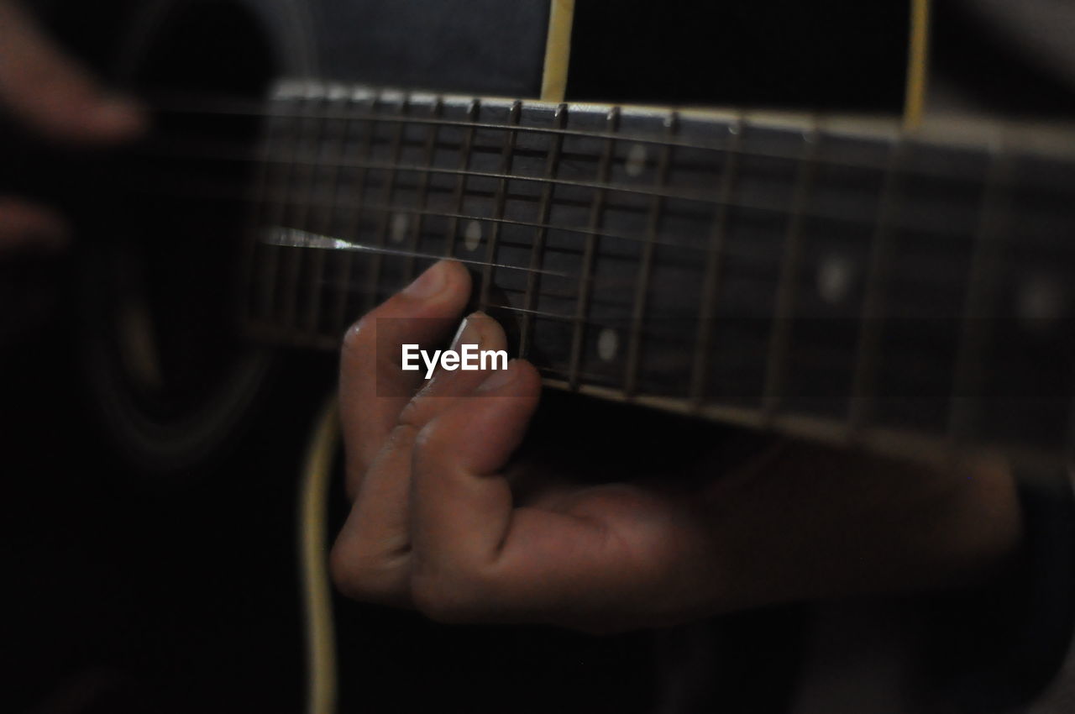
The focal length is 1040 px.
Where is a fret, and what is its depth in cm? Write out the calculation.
Position in the image: (981, 298)
Edge pixels: (959, 440), (1000, 149)
Apparent size = √((1000 - 959)² + (440 - 149)²) = 294 px
True size ≈ 4.7 cm
Distance = focal length · true size / apparent size = 1040 · 4.7 / 294 = 16.6 cm
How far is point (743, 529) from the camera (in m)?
0.232
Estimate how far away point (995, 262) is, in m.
0.166
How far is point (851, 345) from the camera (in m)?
0.176
